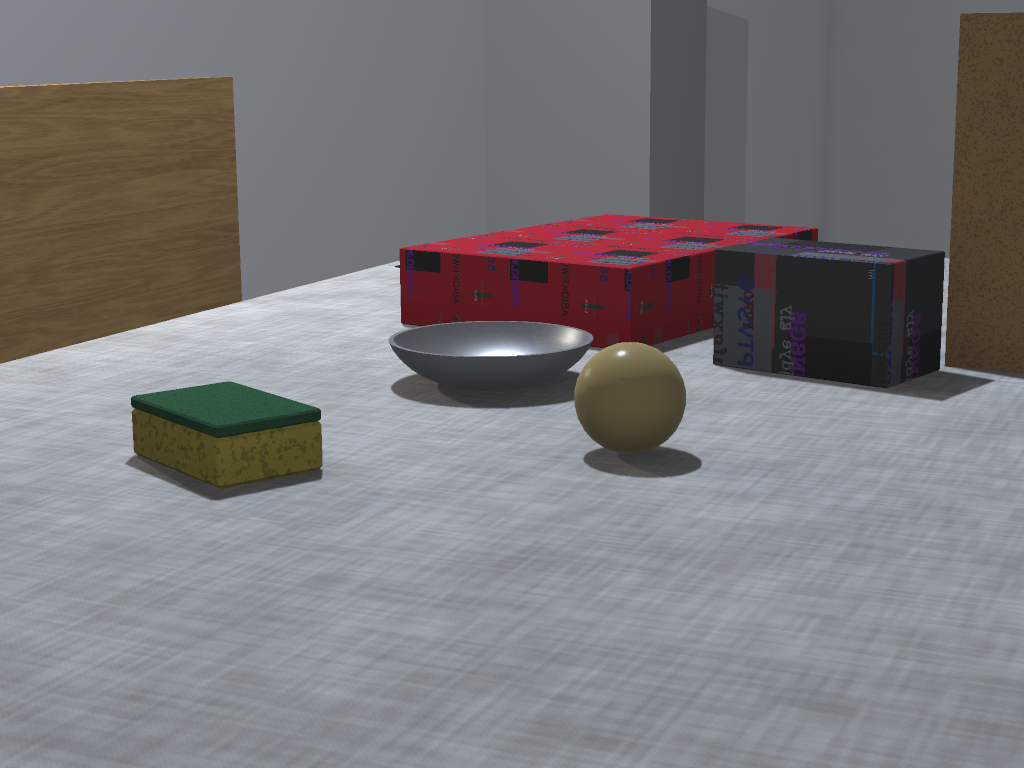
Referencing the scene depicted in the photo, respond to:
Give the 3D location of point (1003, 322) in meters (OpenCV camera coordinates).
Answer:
(0.307, -0.038, 1.051)

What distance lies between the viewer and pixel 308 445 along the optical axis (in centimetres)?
82.3

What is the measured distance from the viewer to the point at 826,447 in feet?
2.845

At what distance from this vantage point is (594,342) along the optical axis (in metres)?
1.149

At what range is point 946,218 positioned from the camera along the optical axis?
518.2 centimetres

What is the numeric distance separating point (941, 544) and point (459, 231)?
4.050 meters

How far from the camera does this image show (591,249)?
1218 mm

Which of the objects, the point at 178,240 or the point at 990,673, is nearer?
the point at 990,673

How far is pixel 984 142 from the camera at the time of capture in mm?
1036

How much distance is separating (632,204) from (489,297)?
2.772 meters

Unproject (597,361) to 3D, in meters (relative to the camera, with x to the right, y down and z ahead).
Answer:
(0.043, -0.011, 0.841)

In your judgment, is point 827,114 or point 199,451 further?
point 827,114

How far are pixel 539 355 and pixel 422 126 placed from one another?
12.052ft

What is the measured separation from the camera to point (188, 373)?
3.519 feet

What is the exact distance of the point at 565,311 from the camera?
1159 mm

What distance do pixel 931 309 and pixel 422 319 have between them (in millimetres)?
379

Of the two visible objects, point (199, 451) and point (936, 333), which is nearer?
point (199, 451)
